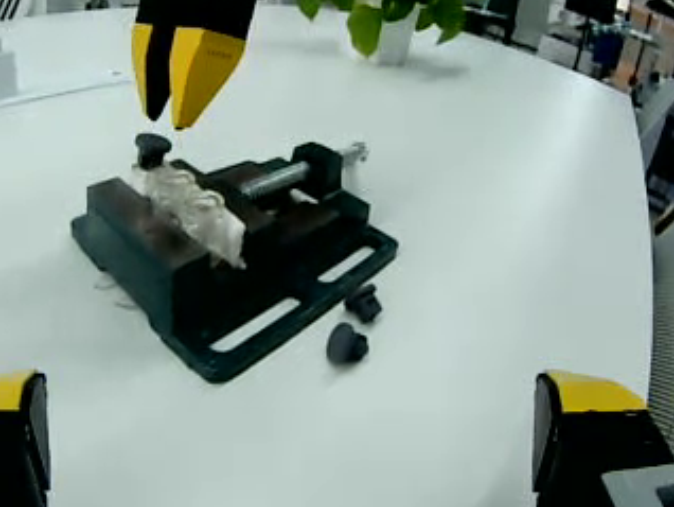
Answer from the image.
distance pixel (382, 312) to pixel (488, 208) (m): 0.174
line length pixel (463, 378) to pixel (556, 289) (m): 0.122
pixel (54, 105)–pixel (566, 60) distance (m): 5.090
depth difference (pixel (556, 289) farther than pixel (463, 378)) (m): 0.076
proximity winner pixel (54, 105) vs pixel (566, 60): pixel (54, 105)
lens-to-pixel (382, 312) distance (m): 0.234
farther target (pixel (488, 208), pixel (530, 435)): pixel (488, 208)
